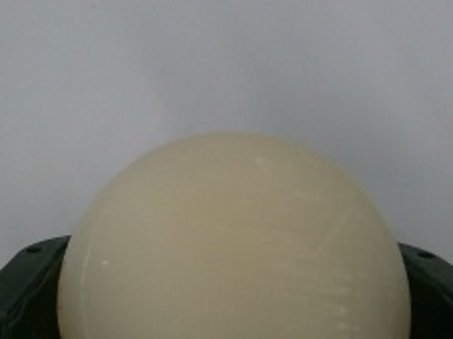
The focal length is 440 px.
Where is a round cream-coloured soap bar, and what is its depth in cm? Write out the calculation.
Position in the image: (234, 288)
Edge pixels: (60, 302), (408, 302)
Size in pixels = 408 - 60 = 348 px
Actual size ≈ 6.1 cm
Distance from the camera = focal length · actual size / size in pixels = 440 · 6.1 / 348 = 7.7 cm
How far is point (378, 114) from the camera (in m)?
0.120
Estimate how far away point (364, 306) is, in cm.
7.3
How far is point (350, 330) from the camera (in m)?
0.072
